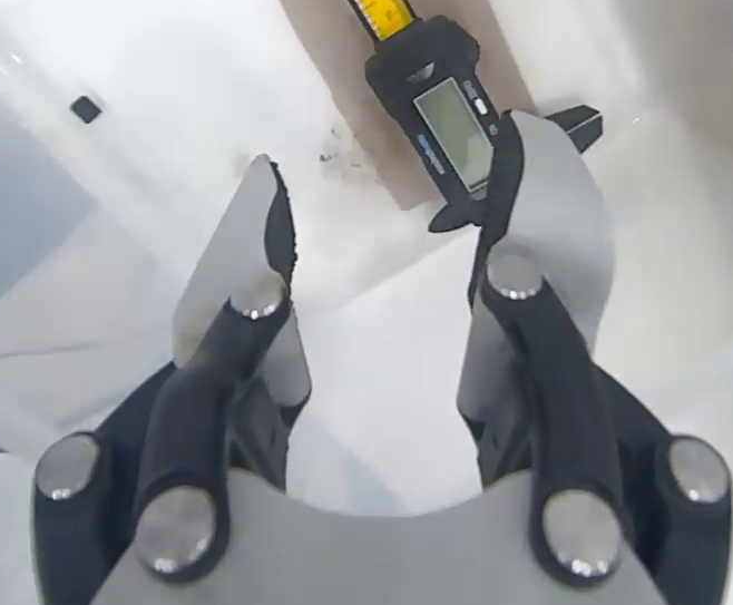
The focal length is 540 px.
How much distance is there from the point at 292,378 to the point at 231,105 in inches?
4.56

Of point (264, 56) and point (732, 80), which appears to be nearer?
point (732, 80)

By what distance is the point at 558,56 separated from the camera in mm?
167

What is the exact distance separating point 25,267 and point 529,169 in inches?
5.93

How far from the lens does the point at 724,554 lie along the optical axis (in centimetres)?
6.7

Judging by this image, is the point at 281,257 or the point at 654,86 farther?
the point at 654,86

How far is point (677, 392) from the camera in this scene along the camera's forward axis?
0.128m

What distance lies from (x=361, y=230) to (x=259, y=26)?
0.276 feet

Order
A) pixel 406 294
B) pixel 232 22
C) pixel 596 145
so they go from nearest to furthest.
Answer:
pixel 232 22
pixel 596 145
pixel 406 294

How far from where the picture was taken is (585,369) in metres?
0.078

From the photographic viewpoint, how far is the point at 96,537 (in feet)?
0.229

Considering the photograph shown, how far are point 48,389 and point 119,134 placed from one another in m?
0.086

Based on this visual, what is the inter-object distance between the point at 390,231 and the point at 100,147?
0.108m

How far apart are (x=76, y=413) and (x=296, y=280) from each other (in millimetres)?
97

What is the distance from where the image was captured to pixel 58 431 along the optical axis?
13.2cm

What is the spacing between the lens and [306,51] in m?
0.162

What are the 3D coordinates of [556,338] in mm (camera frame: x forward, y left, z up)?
(81, -28, -5)

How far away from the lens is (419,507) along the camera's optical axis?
15.2 centimetres

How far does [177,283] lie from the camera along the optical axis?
0.216 m

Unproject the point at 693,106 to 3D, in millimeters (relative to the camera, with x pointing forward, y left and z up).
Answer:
(156, -106, 61)

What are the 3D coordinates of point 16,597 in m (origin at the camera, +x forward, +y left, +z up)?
(1.596, 0.933, -0.782)

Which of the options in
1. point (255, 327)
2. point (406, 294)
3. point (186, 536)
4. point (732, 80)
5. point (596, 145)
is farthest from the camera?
point (406, 294)

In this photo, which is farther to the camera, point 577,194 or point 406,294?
point 406,294
